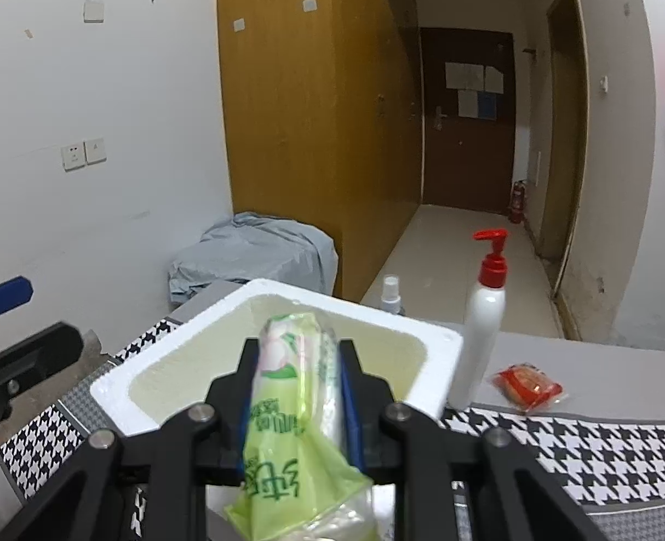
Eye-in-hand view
lens-to-pixel [393, 165] distance:
2.23 metres
closest to lens, pixel [429, 111] or pixel [550, 91]:
pixel [550, 91]
pixel [380, 15] observed depth:
1.60 metres
depth reading for pixel [164, 133]:
1.13 metres
pixel [405, 53] depth (from camera):
2.30 metres
depth reading for pixel [180, 420]:
0.07 metres
